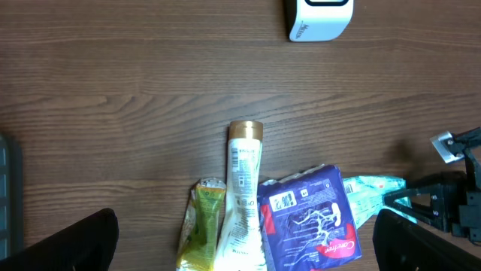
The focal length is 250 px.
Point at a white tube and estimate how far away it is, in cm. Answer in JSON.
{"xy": [239, 256], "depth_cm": 31.7}
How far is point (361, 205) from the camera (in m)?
0.362
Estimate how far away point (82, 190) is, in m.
0.337
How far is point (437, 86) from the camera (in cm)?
43.8
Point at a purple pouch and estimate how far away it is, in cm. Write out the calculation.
Pixel: (308, 229)
Opposite edges: (261, 232), (350, 211)
Apparent span = √((350 - 261)² + (232 - 211)²) = 91 px
Physical span ≈ 12.1 cm
Distance from the camera = focal length · physical span / apparent span = 250 · 12.1 / 91 = 33.2 cm
